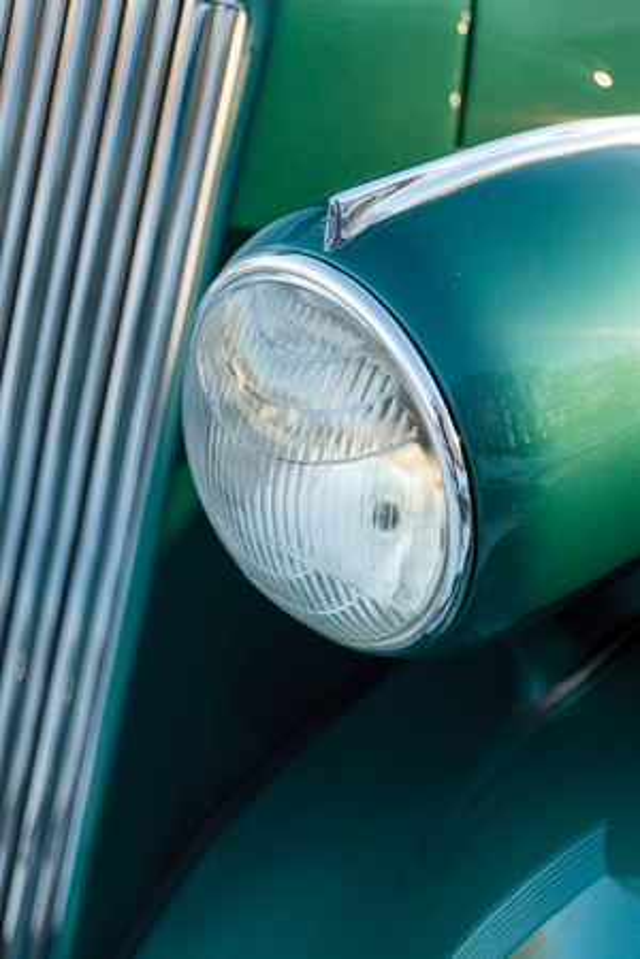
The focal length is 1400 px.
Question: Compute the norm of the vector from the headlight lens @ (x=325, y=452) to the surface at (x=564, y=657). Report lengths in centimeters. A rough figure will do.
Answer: 29 centimeters.

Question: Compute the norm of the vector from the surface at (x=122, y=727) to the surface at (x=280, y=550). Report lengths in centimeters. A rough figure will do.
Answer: 25 centimeters.

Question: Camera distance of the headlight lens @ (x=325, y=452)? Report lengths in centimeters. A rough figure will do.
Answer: 72 centimeters.

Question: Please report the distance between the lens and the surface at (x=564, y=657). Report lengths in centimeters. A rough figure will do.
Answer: 93 centimeters.

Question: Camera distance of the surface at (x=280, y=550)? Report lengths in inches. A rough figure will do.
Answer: 30 inches.

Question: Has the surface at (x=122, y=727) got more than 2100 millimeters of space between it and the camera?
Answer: No.

